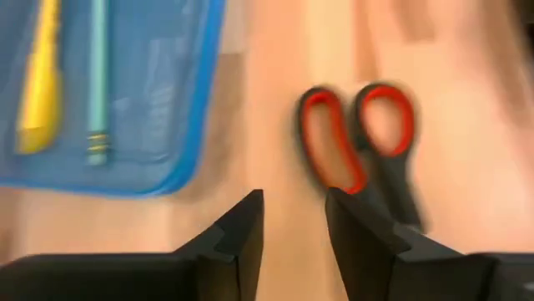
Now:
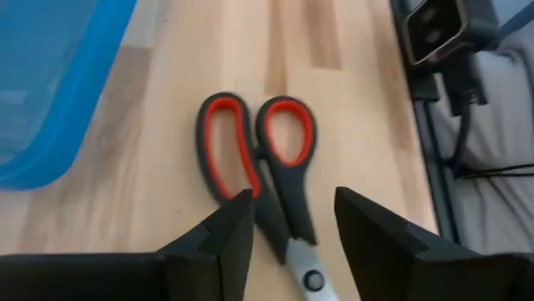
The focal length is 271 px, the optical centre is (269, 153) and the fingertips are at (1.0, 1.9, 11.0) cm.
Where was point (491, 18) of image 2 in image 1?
out of view
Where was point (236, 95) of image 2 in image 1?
[329, 89]
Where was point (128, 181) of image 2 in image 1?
[240, 180]
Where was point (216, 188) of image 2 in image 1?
[320, 181]
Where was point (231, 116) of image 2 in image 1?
[327, 110]
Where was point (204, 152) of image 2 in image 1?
[305, 147]
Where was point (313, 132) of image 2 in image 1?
[412, 117]
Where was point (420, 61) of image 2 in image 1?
out of view
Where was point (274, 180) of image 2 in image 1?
[378, 169]
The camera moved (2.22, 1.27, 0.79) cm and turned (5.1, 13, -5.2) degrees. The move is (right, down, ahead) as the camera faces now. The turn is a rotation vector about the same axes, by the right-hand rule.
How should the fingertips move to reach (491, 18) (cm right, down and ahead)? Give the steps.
Same point in image 1: out of view, so can't triangulate
Estimated depth ≈ 16.8 cm
Right of the camera = (x - centre x) × depth / focal length = (491 - 269) × 16.8 / 271 = 13.8 cm
Down from the camera = (y - centre y) × depth / focal length = (18 - 153) × 16.8 / 271 = -8.4 cm
From the fingertips = (right, down, depth) - fingertips = (13.8, -8.4, 16.8) - (1.0, 1.9, 11.0) = (12.8, -10.3, 5.8) cm
Between the fingers? no
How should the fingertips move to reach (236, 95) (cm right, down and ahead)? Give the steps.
Same point in image 1: (329, 89)
Lens distortion: small
Corrected for the turn = (329, 89) rotated by (-5.1, -13, 5.2) degrees = (270, 118)
Shift in x = 270 - 236 = 34 px
Pixels from centre = 270 - 269 = 1 px
Depth = (focal length × move right - pixels from centre × move ahead) / shift = (271 × 2.22 - 1 × 0.79) / 34 = (601.62 - 0.79) / 34 = 600.83 / 34 = 17.7 cm
Right of the camera = (x - centre x) × depth / focal length = (236 - 269) × 17.7 / 271 = -2.2 cm
Down from the camera = (y - centre y) × depth / focal length = (95 - 153) × 17.7 / 271 = -3.8 cm
From the fingertips = (right, down, depth) - fingertips = (-2.2, -3.8, 17.7) - (1.0, 1.9, 11.0) = (-3.2, -5.7, 6.7) cm
Between the fingers? no
